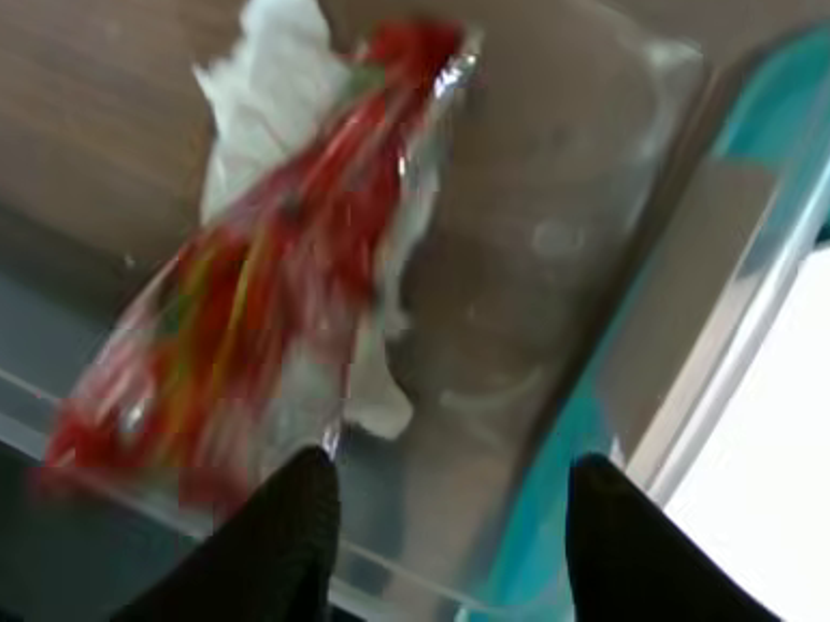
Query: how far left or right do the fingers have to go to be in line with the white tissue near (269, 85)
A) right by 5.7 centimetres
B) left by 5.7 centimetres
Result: B)
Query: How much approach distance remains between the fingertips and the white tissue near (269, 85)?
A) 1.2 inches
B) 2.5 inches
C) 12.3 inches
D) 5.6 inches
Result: D)
